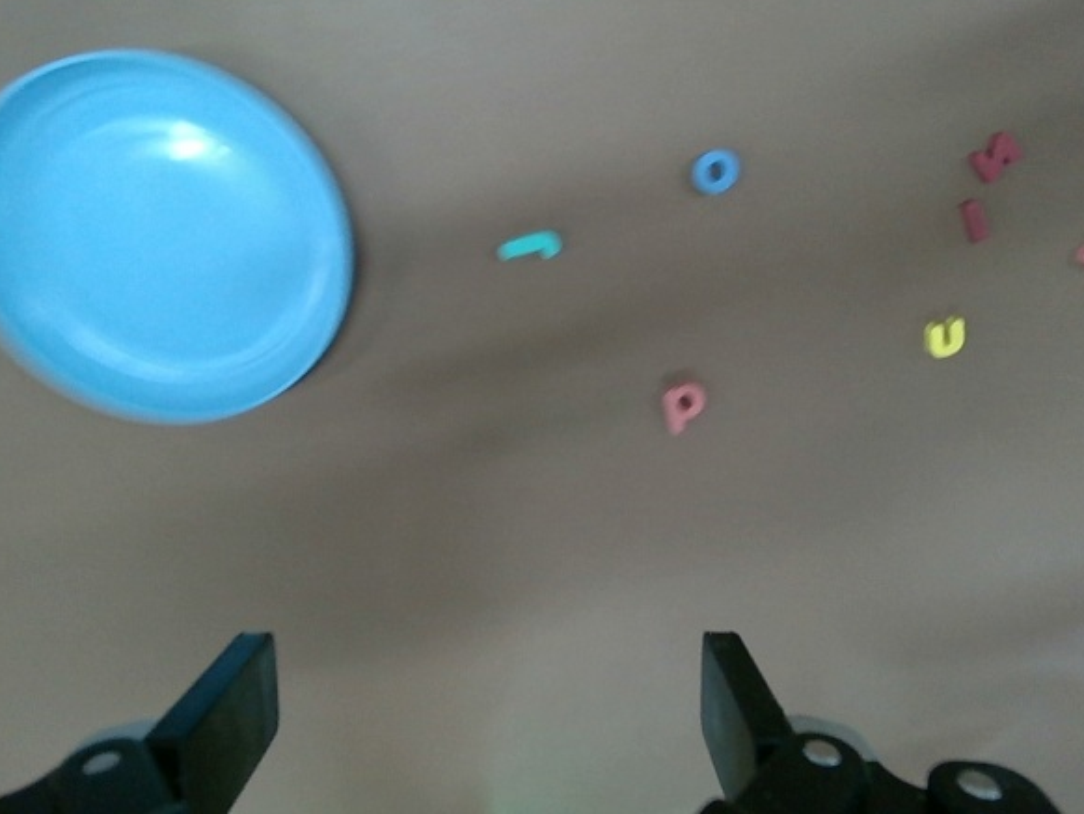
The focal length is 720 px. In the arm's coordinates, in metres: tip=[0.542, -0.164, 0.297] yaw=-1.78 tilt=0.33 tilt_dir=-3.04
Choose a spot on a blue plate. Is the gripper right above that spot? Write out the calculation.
Blue plate: pixel (151, 235)
Spot straight below the gripper: (466, 289)
Gap right in the picture ≈ -0.171 m
Gap up in the picture ≈ 0.043 m
Picture right, in the arm's axes = (cos(yaw), sin(yaw)) = (cos(-1.78), sin(-1.78)) = (-0.208, -0.978)
Picture up, in the arm's axes = (-sin(yaw), cos(yaw)) = (0.978, -0.208)
Move = gap right × picture right + gap up × picture up = -0.171 × (-0.208, -0.978) + 0.043 × (0.978, -0.208) = (0.078, 0.158) m
New position = tip + move = (0.542, -0.164) + (0.078, 0.158) = (0.620, -0.006) m
Length of the move = √(0.078² + 0.158²) = 0.176 m
Lined up (within 0.02 m)? 0.176 ≥ 0.02, so no
